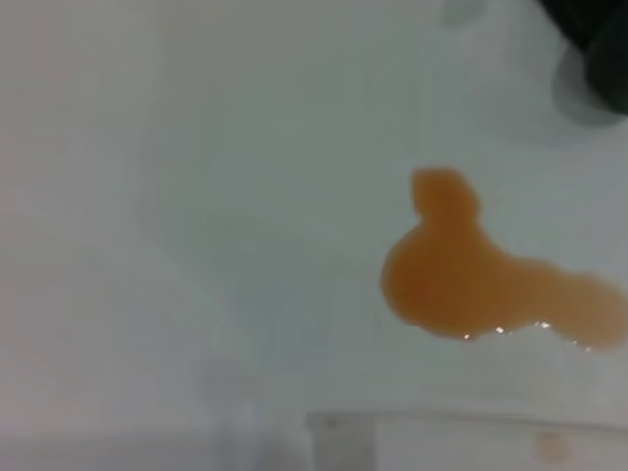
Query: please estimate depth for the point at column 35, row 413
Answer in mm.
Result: 220 mm
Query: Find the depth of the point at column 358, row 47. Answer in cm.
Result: 27 cm
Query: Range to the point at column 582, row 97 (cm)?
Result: 27 cm
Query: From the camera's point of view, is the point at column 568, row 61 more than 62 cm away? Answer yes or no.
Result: no
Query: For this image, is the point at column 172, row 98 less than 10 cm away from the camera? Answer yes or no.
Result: no
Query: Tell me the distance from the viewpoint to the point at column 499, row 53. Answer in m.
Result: 0.28 m
